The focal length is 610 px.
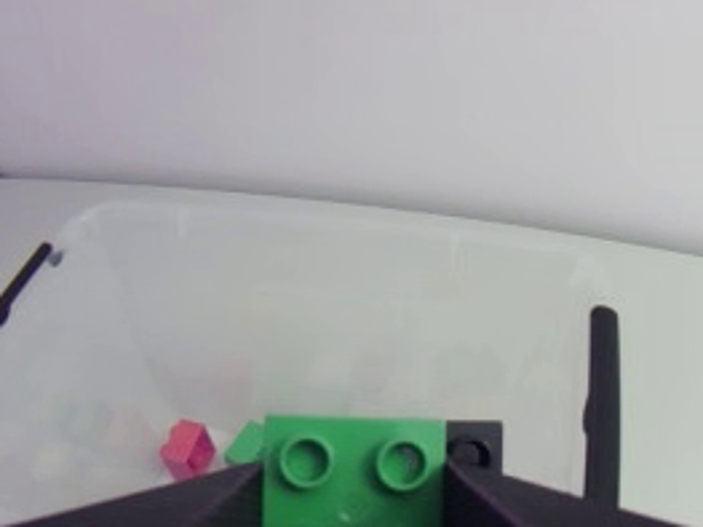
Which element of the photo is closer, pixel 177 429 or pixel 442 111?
pixel 177 429

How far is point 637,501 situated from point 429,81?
36.8 centimetres

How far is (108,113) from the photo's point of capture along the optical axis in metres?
0.630

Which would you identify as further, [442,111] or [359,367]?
[442,111]

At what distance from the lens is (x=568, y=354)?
0.244 meters

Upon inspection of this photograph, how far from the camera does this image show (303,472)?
3.91 inches

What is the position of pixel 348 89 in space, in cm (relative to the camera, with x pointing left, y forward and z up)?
(0.3, 53.1, 15.6)

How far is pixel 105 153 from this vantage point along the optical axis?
672mm

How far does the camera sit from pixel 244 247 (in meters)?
0.308

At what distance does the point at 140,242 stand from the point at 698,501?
1.258ft

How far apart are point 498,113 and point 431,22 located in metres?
0.097

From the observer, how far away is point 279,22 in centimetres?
50.6

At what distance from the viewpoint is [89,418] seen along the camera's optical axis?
324 millimetres

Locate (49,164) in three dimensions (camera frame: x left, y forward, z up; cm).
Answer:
(38.8, 71.1, 13.4)

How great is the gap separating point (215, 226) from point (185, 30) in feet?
1.043

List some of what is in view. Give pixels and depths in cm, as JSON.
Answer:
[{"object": "green brick", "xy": [351, 506], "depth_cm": 9.6}]

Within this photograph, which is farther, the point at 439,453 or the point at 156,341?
the point at 156,341

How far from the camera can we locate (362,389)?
0.343 metres
